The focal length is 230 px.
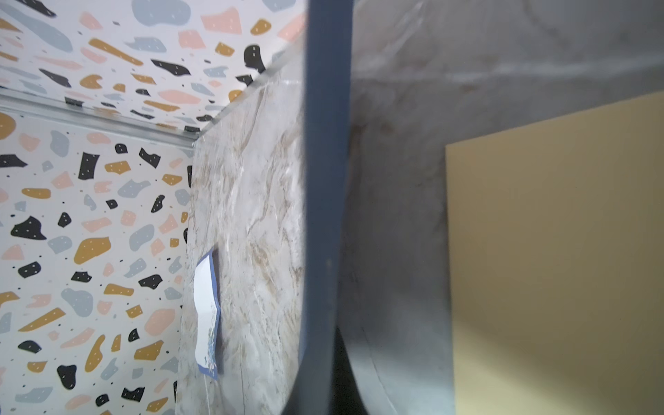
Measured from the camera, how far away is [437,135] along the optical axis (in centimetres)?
11.6

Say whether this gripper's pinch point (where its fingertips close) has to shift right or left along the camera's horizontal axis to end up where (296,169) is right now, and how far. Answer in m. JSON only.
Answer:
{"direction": "left", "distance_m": 0.028}

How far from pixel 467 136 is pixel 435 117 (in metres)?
0.019

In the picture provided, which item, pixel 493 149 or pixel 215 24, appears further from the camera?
pixel 215 24

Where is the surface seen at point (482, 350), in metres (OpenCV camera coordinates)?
(0.063, 0.055, 0.095)

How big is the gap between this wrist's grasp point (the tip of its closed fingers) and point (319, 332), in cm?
1.0

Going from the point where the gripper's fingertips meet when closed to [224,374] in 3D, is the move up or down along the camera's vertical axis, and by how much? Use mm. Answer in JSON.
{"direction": "down", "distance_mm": 154}

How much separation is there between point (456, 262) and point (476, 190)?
0.102ft

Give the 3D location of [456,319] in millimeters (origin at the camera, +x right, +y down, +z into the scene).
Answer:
(57, 47, 103)

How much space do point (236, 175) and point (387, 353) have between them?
274mm

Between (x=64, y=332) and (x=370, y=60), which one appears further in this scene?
(x=64, y=332)

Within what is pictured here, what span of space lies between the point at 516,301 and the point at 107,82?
0.527m

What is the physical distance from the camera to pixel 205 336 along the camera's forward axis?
36.5 cm

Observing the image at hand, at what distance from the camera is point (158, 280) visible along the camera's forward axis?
1.828ft

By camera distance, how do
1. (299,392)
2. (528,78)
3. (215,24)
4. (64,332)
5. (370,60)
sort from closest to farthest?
(299,392), (528,78), (370,60), (215,24), (64,332)

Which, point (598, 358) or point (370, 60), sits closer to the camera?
point (598, 358)

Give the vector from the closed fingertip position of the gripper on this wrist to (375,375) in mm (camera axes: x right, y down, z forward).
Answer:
(27, 40, 38)

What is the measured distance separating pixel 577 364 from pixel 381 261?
0.263 feet

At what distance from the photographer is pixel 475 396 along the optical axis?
0.095 meters

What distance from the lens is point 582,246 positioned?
76mm

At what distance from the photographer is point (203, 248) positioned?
41.6 centimetres

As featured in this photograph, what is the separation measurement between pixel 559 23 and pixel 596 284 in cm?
8.6

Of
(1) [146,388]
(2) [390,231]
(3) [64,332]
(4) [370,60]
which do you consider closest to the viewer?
(2) [390,231]

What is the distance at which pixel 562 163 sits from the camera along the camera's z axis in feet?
0.265

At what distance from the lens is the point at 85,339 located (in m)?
0.479

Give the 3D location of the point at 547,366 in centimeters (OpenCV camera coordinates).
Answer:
(7.6, 5.1, 8.0)

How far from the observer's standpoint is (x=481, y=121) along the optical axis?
102 mm
